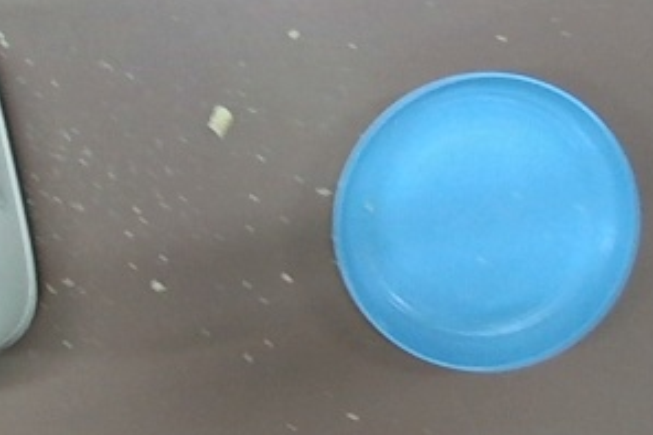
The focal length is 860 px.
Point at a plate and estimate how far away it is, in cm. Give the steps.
Pixel: (486, 215)
Opposite edges: (334, 223), (638, 223)
Span in the image = 638 - 334 = 304 px
Actual span ≈ 20.0 cm
Distance = focal length × actual span / span in the image = 860 × 20.0 / 304 = 56.6 cm
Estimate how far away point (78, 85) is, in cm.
57.4
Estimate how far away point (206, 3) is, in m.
0.567
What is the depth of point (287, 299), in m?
0.590
